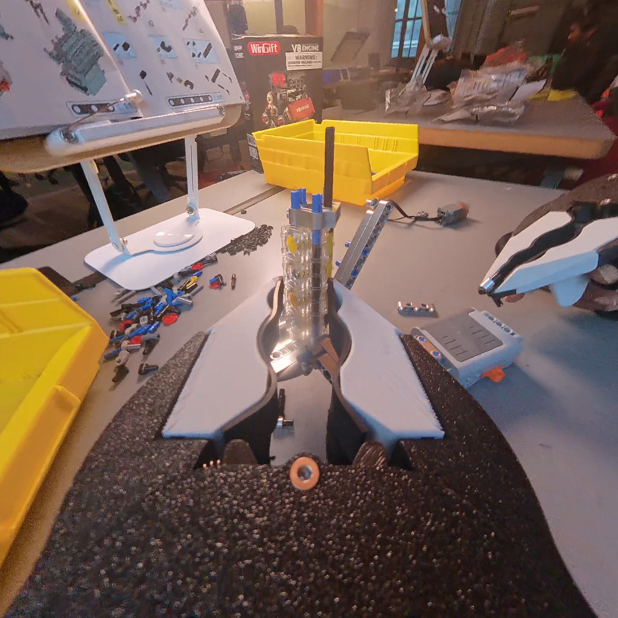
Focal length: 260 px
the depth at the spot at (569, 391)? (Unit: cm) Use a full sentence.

The spot at (569, 391) is at a depth of 21.1 centimetres.

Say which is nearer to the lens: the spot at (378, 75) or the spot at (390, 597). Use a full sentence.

Between the spot at (378, 75) and the spot at (390, 597), the one that comes first in depth is the spot at (390, 597).

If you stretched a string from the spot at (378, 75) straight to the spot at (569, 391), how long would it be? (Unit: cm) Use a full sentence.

The direct distance between the spot at (378, 75) and the spot at (569, 391) works out to 440.7 centimetres.

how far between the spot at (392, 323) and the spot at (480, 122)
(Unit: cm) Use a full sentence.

Going straight from the spot at (392, 323) to the spot at (480, 122) covers 67.1 centimetres.

